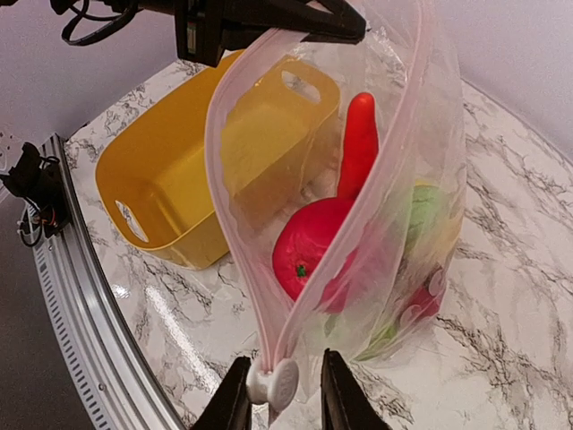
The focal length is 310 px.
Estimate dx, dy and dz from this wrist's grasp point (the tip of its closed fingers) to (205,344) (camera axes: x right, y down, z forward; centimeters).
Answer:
(-9.1, 11.0, 25.5)

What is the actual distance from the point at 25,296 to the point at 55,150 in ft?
1.150

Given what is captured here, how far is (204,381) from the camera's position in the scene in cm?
32.7

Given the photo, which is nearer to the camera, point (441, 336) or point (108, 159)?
point (441, 336)

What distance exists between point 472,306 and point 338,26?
1.118 ft

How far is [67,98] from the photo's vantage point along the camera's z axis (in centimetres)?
58.9

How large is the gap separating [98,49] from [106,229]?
0.439m

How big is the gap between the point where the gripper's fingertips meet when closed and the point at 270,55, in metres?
0.138

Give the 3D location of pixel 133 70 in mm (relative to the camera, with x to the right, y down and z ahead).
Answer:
(-361, -352, 655)

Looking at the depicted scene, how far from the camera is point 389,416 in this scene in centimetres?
27.7

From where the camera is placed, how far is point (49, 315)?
0.397 metres

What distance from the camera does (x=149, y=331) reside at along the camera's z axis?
1.199 feet

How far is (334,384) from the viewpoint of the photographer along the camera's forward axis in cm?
7.3

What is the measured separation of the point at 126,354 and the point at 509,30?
768 mm

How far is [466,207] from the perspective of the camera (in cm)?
37.3

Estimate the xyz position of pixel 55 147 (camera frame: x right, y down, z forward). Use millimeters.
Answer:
(-536, -156, 598)

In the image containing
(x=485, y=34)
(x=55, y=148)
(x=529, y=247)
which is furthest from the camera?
(x=55, y=148)

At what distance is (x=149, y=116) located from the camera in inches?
15.56

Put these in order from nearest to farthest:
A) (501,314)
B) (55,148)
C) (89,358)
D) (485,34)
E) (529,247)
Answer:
1. (501,314)
2. (529,247)
3. (89,358)
4. (485,34)
5. (55,148)

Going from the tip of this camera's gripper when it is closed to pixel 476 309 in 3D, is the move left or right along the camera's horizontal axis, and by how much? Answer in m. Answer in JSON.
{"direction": "right", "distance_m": 0.240}

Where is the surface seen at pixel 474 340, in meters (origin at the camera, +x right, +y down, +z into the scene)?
(0.232, 0.153, 0.295)

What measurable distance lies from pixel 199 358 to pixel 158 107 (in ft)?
1.113

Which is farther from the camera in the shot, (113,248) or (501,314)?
(113,248)

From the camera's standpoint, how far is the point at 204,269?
1.297 ft

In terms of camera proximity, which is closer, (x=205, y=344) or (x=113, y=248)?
(x=205, y=344)

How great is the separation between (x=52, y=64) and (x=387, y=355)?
2.712 feet

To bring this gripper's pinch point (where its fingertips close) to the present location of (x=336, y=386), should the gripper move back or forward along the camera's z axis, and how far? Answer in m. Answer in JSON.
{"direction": "back", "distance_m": 0.022}
